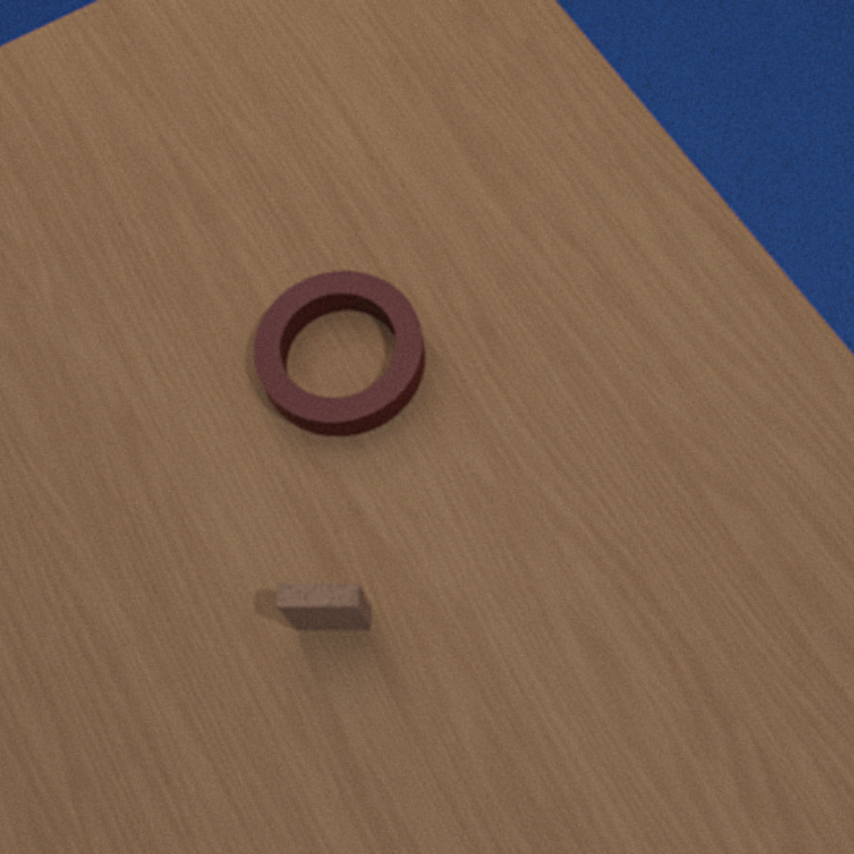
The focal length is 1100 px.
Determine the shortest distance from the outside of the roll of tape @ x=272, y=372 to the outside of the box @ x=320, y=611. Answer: 4.4 in
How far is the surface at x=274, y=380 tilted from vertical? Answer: 89°
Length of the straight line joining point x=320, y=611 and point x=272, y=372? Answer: 6.7 in
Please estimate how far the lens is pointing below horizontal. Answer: 66°
